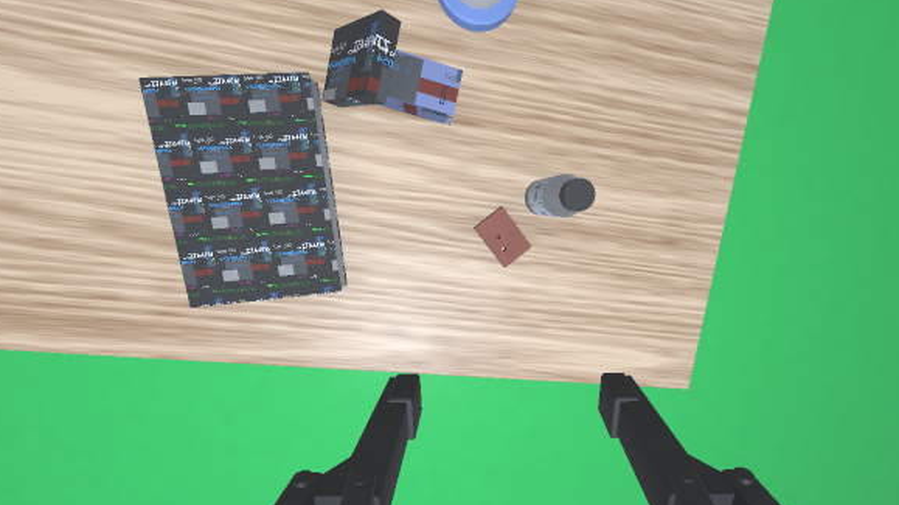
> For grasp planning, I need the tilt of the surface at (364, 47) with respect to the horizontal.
About 55 deg.
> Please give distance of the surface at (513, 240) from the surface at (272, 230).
About 25.9 cm.
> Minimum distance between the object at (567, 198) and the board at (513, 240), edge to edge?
About 2.5 cm.
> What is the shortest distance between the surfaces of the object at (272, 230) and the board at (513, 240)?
About 15.2 cm.
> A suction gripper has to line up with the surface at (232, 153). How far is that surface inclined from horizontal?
About 0 deg.
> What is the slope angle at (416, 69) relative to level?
About 0 deg.
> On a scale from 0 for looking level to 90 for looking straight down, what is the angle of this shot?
About 83 deg.
